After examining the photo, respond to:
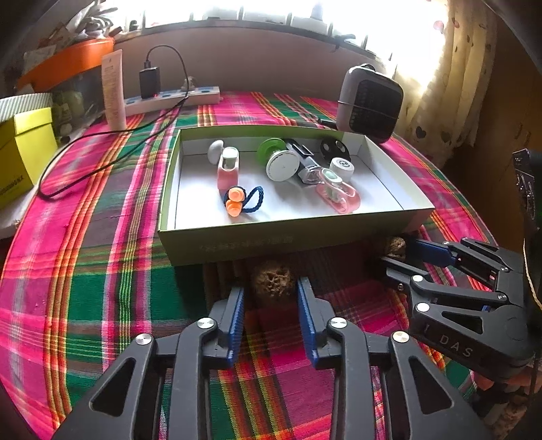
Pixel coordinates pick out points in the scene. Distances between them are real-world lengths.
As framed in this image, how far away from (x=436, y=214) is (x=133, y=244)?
0.349 metres

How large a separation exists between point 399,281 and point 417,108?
0.826 meters

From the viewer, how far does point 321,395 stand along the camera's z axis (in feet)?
0.292

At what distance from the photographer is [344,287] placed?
0.454 ft

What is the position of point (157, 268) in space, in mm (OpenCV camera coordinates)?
(-78, 26, 127)

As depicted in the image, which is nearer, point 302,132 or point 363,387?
point 363,387

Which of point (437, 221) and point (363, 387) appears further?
point (437, 221)

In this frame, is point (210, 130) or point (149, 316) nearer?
point (149, 316)

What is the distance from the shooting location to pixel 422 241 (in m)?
0.143

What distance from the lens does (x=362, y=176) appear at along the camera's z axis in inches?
9.40

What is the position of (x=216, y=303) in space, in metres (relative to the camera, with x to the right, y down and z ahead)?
(-0.027, 0.036, 0.095)

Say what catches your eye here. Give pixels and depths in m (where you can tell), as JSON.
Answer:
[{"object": "tabletop", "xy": [85, 257]}, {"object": "open box", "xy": [288, 237], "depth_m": 0.132}]

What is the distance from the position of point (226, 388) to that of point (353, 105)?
14.85 inches

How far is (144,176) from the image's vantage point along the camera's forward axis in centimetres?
18.7

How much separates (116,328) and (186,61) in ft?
2.016

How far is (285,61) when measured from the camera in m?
0.462

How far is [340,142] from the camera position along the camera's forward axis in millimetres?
243

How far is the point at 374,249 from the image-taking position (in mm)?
149
